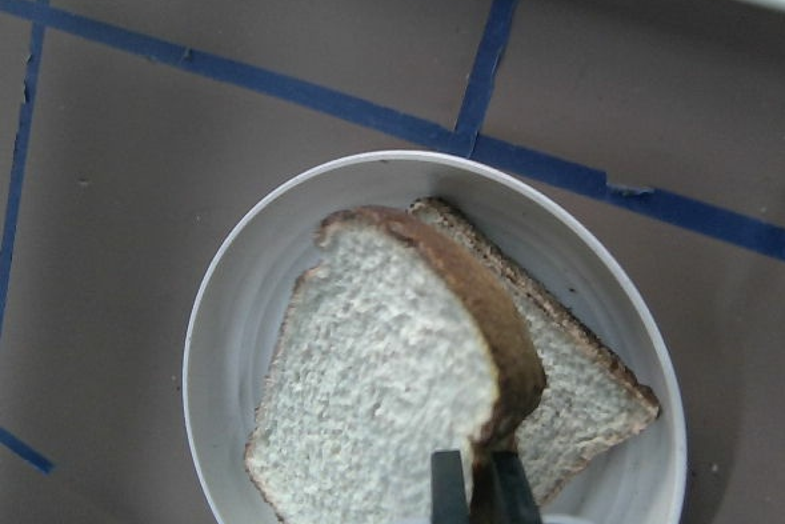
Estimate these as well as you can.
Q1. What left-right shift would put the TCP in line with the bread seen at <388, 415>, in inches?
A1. Left by 1.0 inches

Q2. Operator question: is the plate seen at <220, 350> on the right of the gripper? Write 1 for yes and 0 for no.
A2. 0

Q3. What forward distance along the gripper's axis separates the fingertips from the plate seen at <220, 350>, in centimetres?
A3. 11.0 centimetres

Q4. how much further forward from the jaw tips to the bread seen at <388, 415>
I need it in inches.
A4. 1.3 inches

